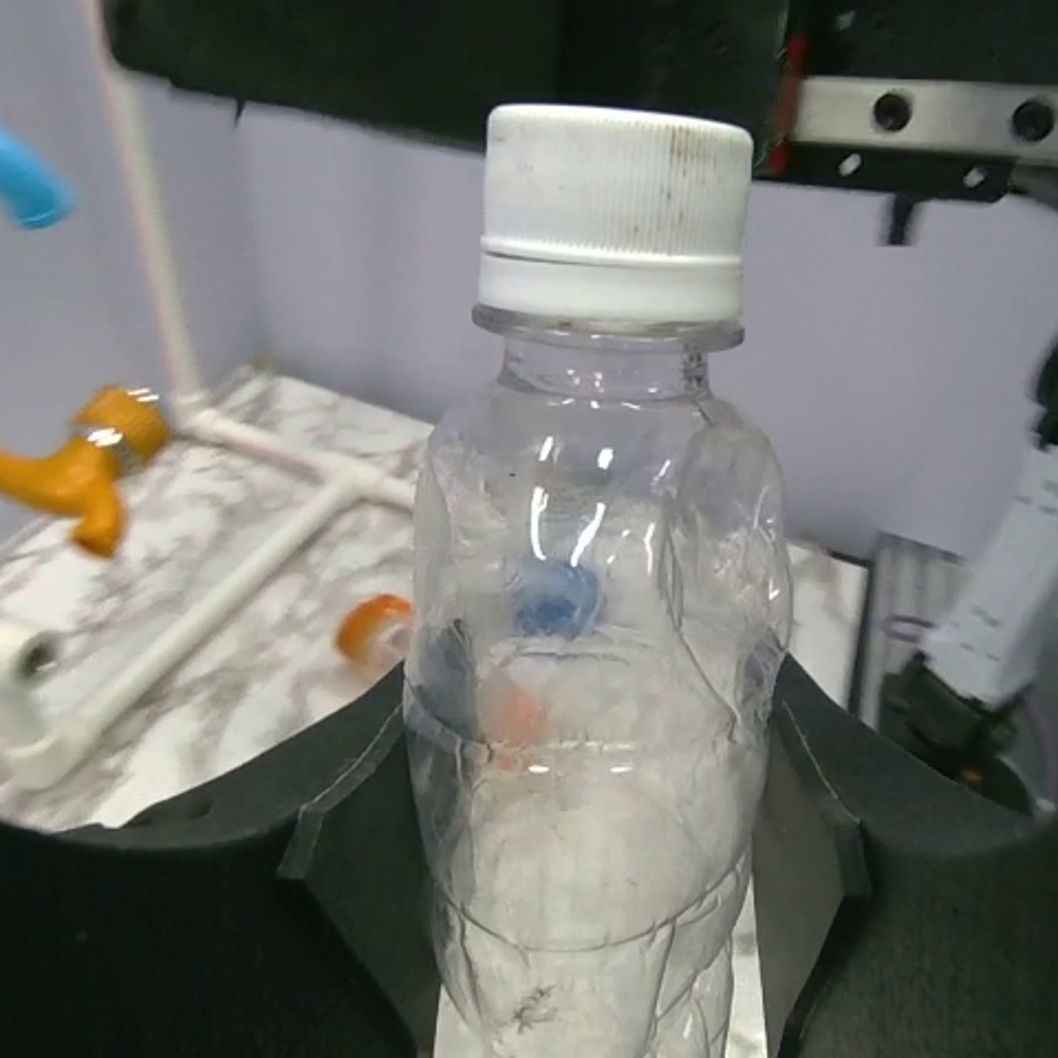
Prompt: depth from camera for the bottle at <602, 574>
Response: Maybe 9.3 centimeters.

Prompt: Would a ruler show the cap at <611, 208> as wider than 6 centimeters?
Response: no

Prompt: Find the real distance, not the image one, between the cap at <611, 208> and the bottle at <602, 574>.
Response: It's about 3.7 centimeters.

